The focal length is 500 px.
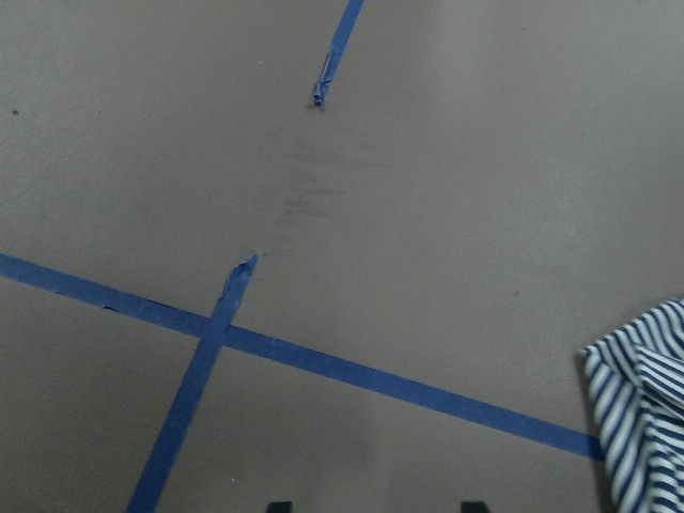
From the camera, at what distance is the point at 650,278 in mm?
272

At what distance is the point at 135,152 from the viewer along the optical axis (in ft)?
0.86

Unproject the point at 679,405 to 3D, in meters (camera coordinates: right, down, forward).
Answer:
(0.159, 0.069, 0.233)

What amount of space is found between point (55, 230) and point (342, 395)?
0.16 meters

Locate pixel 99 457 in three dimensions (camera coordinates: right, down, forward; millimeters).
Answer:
(-94, 77, 193)

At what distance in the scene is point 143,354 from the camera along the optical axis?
0.702 ft

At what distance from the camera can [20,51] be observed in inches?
11.23

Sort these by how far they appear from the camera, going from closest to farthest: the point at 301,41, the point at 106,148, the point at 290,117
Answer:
the point at 106,148 < the point at 290,117 < the point at 301,41

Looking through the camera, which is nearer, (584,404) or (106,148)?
(584,404)

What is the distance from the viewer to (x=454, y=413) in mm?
221

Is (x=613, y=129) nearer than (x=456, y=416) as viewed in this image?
No

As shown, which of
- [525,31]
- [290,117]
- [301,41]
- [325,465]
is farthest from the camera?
[525,31]

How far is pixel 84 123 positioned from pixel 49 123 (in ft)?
0.06

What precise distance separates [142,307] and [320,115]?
5.87 inches

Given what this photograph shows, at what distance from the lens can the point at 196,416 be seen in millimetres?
205

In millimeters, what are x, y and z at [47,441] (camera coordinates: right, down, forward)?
(-115, 71, 193)

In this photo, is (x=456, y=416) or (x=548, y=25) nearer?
(x=456, y=416)

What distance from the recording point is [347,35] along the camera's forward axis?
332mm

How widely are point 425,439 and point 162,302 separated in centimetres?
13.1

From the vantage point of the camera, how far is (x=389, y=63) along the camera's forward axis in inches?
12.80

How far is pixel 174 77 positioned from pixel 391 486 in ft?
0.82

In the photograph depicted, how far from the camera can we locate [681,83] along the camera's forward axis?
36.2 cm

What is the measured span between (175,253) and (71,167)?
0.07m
